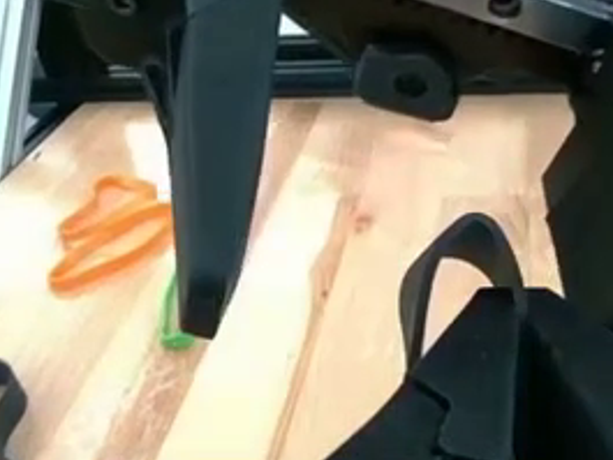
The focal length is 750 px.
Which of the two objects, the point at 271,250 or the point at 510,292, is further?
the point at 271,250

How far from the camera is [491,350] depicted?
0.267ft

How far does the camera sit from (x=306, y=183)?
0.44m

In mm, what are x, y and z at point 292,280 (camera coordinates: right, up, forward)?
(-5, -24, 372)

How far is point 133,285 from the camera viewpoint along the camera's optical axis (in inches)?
15.34

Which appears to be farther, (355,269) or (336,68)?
(336,68)

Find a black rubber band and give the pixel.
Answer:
[470, 227]

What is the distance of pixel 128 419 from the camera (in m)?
0.32

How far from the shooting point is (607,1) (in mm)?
139

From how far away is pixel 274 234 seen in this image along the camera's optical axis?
0.41 m

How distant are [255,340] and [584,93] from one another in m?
0.23

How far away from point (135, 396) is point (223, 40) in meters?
0.25

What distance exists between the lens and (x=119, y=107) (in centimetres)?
57.1

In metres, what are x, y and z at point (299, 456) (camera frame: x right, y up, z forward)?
(-0.001, -0.083, 0.286)

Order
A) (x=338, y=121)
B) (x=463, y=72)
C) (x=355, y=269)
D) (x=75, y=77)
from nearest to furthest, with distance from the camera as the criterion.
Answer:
(x=463, y=72) < (x=355, y=269) < (x=338, y=121) < (x=75, y=77)

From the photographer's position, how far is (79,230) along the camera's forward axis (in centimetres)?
43.2

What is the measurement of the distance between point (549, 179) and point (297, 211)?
0.28 m

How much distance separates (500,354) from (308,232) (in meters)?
0.32
